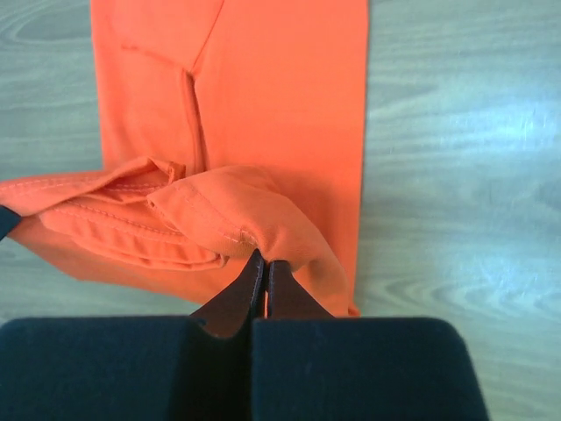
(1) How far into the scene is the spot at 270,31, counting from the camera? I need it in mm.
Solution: 241mm
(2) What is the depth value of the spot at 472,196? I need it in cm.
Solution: 21.8cm
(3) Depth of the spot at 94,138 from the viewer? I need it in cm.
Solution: 30.2cm
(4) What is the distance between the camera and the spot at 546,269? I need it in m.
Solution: 0.211m
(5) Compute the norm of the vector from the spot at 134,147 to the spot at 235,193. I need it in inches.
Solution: 6.6in
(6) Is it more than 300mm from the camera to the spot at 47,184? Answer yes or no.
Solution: no
